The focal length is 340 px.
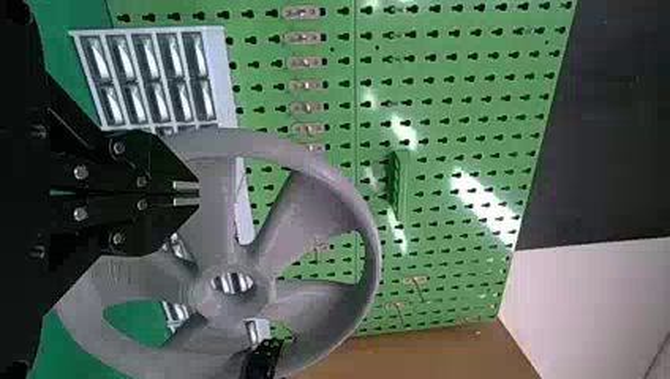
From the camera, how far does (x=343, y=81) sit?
779 millimetres

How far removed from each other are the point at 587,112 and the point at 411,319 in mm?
812

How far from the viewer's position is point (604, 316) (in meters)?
1.357

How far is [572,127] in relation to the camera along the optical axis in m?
0.956

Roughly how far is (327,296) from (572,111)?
935 mm

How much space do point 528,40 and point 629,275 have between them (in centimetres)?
106.4

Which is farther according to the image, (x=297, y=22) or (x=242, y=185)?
(x=242, y=185)

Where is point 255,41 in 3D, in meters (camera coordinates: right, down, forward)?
(-0.171, -0.328, 0.739)

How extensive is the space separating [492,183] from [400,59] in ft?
1.412

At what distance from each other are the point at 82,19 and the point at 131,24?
10.8cm

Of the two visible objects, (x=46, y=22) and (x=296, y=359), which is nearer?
(x=296, y=359)

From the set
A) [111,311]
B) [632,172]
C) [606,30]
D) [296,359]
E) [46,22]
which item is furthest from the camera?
[632,172]

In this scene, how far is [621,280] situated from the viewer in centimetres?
127.8

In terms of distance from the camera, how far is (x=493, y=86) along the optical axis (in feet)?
2.670

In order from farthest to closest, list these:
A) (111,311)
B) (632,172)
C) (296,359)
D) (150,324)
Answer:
(632,172)
(150,324)
(111,311)
(296,359)

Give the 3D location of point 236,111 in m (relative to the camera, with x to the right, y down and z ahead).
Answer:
(-0.224, -0.186, 0.782)

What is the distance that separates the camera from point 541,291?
4.143 feet

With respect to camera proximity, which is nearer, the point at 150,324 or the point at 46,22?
the point at 46,22

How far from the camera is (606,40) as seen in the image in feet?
2.803

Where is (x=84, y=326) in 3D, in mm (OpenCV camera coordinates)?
(-235, 126, 318)

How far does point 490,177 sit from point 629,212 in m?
0.593

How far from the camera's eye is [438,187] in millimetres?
921

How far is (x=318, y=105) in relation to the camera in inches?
31.35
